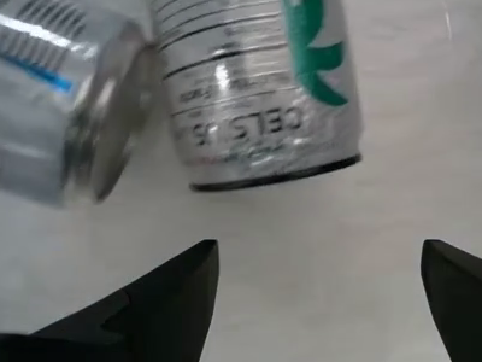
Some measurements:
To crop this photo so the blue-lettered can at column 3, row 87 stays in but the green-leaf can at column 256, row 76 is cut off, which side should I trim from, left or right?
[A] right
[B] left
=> A
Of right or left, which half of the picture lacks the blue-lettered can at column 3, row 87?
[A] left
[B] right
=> B
